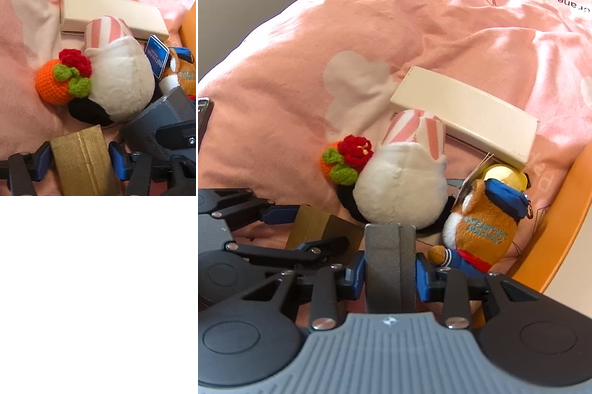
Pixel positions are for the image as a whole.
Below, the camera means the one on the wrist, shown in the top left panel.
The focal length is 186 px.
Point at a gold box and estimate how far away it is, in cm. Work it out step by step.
Position in the image: (84, 159)
Edges: (58, 174), (110, 159)
Size in pixels = √((110 − 58)² + (174 − 159)²) = 54 px
Physical size ≈ 3.9 cm
Distance = focal length × physical size ÷ size in pixels = 186 × 3.9 ÷ 54 = 13.4 cm
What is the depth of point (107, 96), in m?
0.17
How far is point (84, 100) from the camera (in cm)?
17.1
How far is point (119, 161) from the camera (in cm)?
11.1
